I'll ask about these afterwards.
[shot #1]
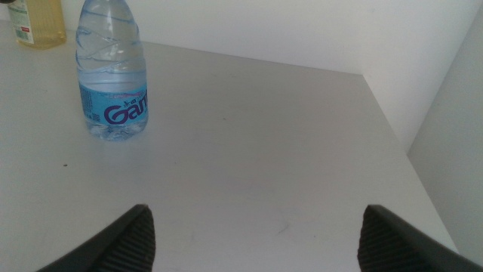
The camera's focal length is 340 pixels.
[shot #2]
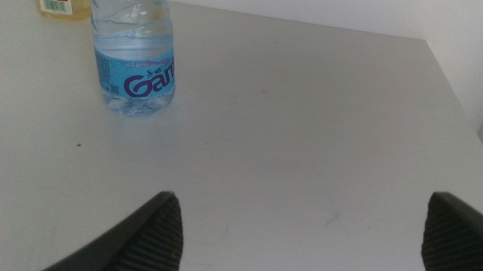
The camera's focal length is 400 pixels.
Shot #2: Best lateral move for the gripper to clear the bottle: right.
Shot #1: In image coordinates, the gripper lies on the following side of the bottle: right.
